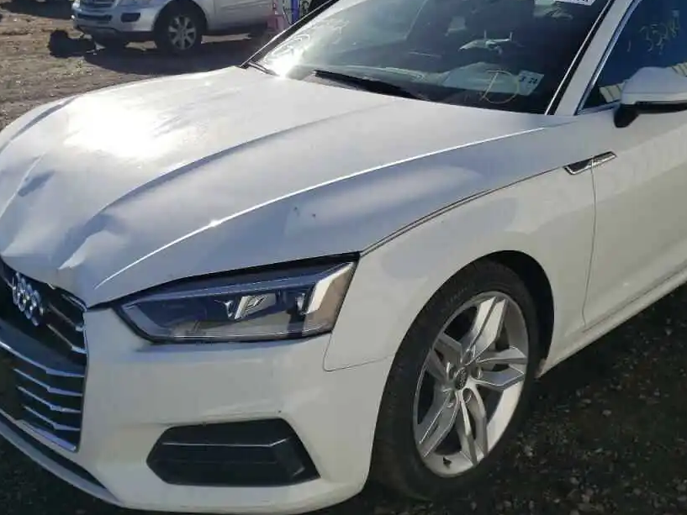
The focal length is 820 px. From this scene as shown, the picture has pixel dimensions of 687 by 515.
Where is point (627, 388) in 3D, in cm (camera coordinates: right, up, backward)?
(114, -52, -324)

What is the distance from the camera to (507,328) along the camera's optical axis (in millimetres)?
2678

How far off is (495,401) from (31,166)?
1.70 meters

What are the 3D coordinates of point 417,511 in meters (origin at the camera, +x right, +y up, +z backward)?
(0.23, -0.80, -2.60)

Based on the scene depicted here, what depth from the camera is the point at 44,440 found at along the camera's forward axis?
227 cm

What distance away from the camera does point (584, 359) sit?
3.45m

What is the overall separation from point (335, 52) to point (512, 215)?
4.78ft

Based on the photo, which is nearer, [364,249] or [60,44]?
[364,249]

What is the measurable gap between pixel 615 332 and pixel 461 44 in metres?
1.48

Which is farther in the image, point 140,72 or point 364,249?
point 140,72

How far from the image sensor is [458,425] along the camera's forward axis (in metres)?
2.62

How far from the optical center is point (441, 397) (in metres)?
2.52

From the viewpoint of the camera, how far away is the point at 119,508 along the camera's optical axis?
8.67ft

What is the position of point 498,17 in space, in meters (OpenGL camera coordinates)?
(0.63, 0.97, -3.24)

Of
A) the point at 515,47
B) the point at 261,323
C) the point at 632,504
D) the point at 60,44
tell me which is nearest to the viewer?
the point at 261,323

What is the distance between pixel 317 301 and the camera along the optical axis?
2.06m

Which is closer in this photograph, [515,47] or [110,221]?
[110,221]

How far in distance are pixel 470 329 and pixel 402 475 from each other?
0.49 m

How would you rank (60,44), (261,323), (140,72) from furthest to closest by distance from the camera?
(60,44) > (140,72) > (261,323)

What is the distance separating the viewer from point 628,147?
9.47 feet

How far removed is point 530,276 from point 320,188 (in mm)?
804

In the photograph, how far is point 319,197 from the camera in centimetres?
222

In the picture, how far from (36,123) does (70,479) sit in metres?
1.44
